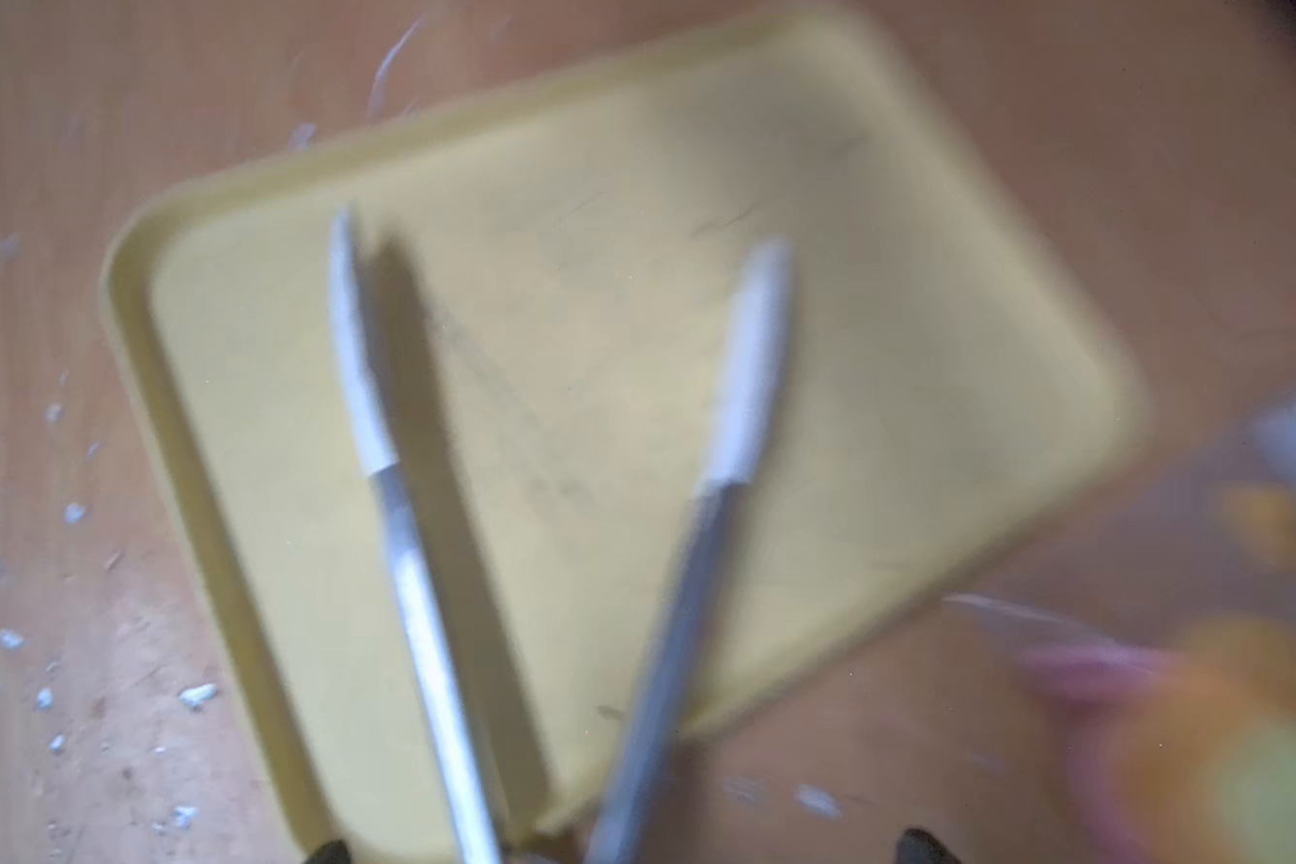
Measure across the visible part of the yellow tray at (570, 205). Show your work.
Physical size ≈ 34.1 cm
Opposite edges: (200, 579), (1055, 265)
Size in the image = √((1055 − 200)² + (579 − 265)²) = 911 px
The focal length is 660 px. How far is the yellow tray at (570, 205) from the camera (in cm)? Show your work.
Distance = focal length × physical size ÷ size in the image = 660 × 34.1 ÷ 911 = 24.7 cm
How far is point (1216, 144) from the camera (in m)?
0.320
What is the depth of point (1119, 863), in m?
0.201
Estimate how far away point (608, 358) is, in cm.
23.7
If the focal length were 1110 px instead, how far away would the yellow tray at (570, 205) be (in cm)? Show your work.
Distance = focal length × physical size ÷ size in the image = 1110 × 34.1 ÷ 911 = 41.5 cm
